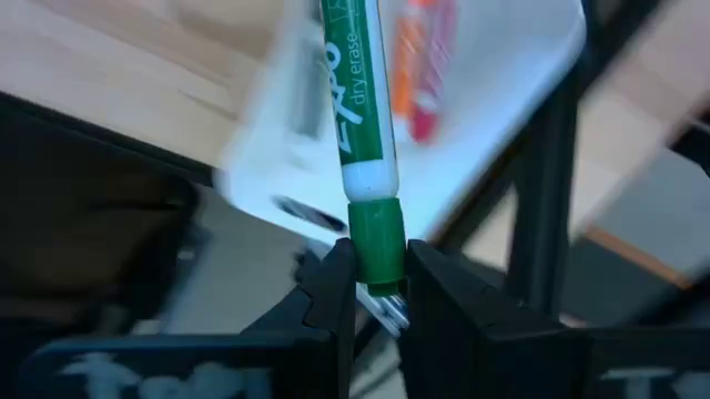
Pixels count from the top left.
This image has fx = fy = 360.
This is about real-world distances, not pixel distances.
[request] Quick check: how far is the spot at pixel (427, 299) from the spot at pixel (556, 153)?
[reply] 172 millimeters
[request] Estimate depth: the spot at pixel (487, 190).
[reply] 253 millimeters
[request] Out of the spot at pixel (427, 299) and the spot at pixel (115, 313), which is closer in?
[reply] the spot at pixel (427, 299)
